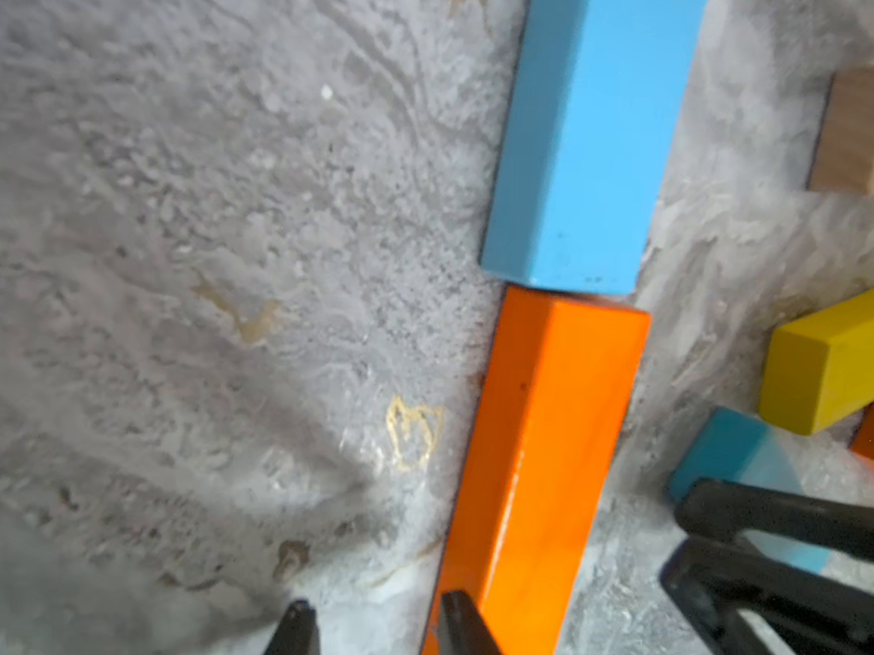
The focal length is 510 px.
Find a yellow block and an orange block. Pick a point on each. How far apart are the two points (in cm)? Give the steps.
Yellow block: at (851, 351), depth ≈ 14.6 cm
Orange block: at (570, 342), depth ≈ 9.4 cm
Difference across the image ≈ 10.1 cm
Depth difference = 14.6 - 9.4 = 5.2 cm
Total distance = √(difference across the image² + depth difference²) = √(10.1² + 5.2²) = 11.4 cm
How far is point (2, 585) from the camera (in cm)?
7.5
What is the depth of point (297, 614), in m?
0.087
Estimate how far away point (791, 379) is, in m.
0.150
